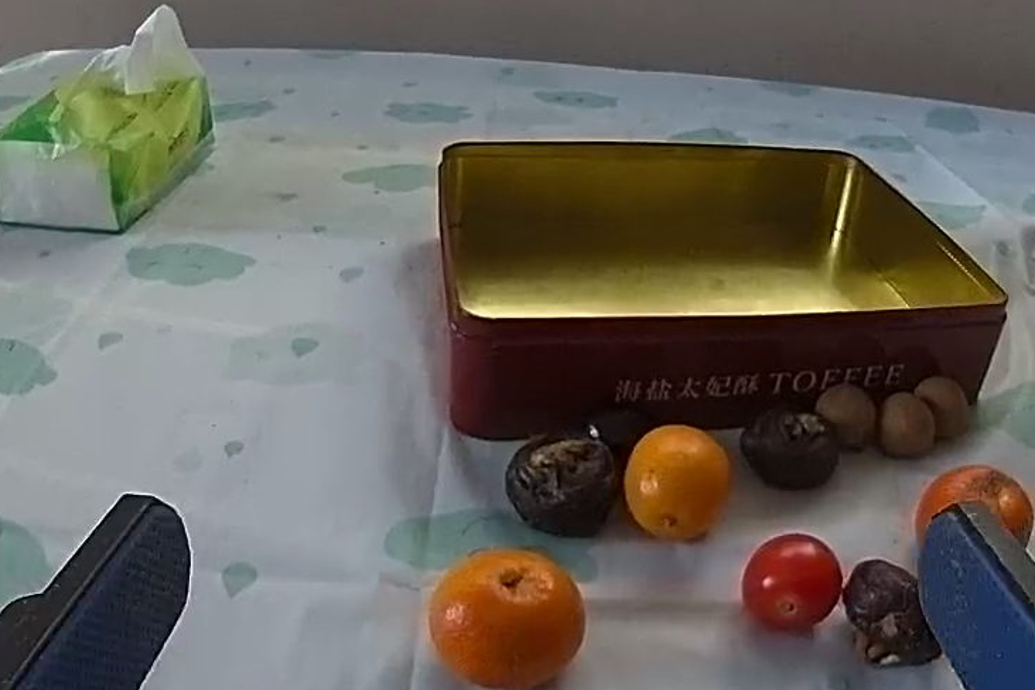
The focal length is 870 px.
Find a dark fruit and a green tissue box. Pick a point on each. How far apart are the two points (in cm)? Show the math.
Dark fruit: at (566, 475), depth: about 27.5 cm
Green tissue box: at (88, 156), depth: about 42.4 cm
Gap across the image: about 28.5 cm
Depth gap = 42.4 - 27.5 = 14.9 cm
Total distance = sqrt(gap across the image^2 + depth gap^2) = sqrt(28.5^2 + 14.9^2) = 32.2 cm
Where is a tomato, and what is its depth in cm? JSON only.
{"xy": [795, 584], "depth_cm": 23.4}
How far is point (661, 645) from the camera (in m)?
0.239
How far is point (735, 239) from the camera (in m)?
0.483
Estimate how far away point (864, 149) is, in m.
0.646
